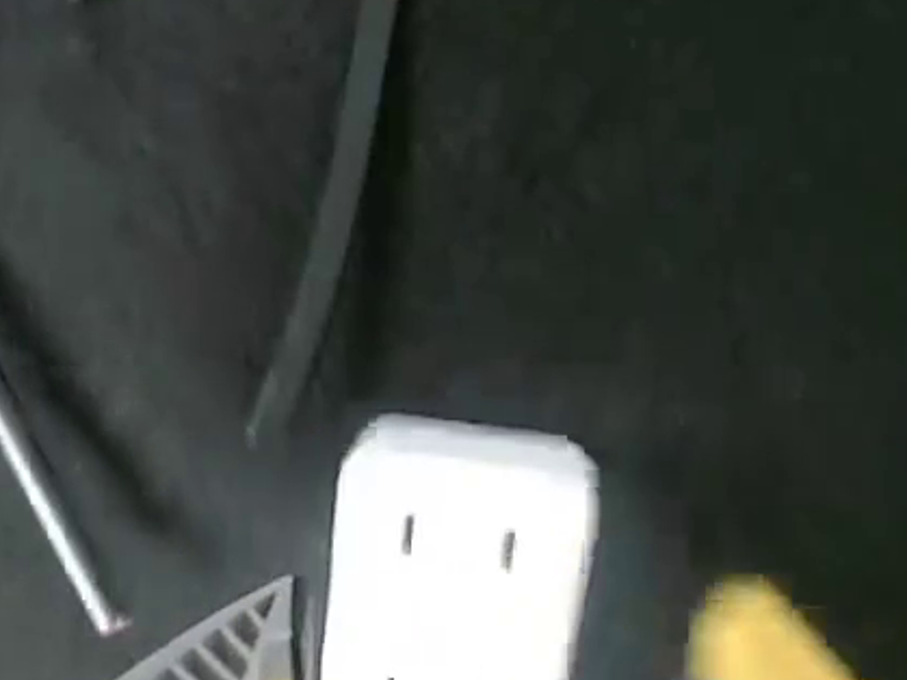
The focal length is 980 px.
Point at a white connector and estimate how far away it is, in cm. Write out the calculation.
Position in the image: (466, 525)
Edge pixels: (327, 615), (572, 647)
Size in pixels = √((572 − 327)² + (647 − 615)²) = 247 px
True size ≈ 2.9 cm
Distance = focal length × true size ÷ size in pixels = 980 × 2.9 ÷ 247 = 11.5 cm
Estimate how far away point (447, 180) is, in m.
0.127
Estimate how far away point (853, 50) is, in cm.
11.6
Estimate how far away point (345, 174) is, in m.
0.128
